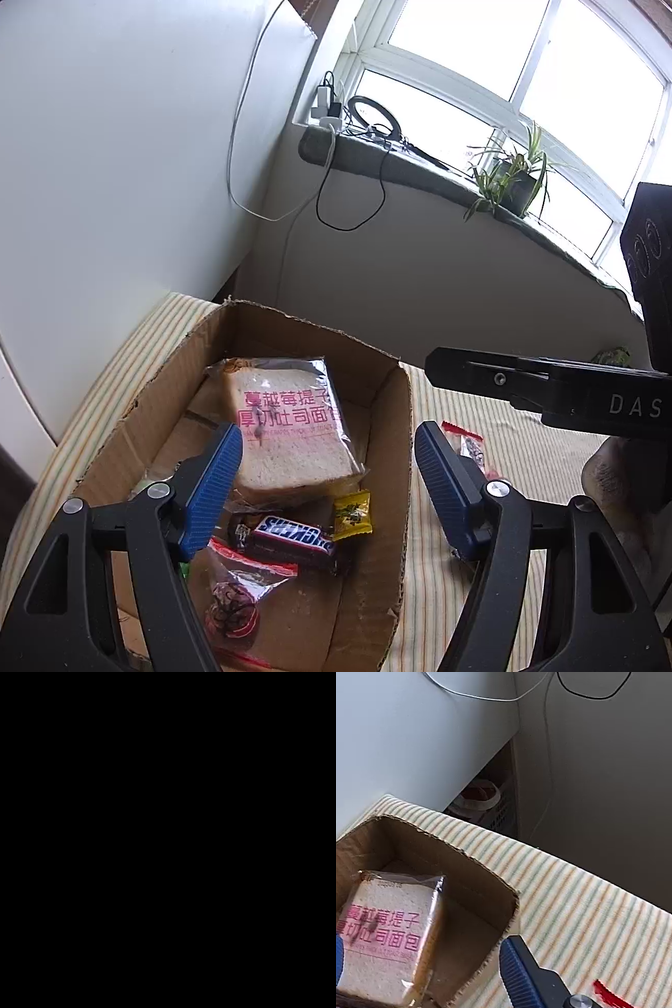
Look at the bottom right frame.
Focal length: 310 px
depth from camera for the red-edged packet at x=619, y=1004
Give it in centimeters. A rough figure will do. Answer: About 19 cm.
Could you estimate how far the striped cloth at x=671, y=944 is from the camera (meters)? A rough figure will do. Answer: It's 0.24 m away.
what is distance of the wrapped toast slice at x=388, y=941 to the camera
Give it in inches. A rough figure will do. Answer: 8 in or so.
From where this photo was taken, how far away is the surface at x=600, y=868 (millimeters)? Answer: It's roughly 822 mm from the lens.
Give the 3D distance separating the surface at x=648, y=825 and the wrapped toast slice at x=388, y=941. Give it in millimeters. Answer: About 613 mm apart.
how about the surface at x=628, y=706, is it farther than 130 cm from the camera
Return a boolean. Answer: False
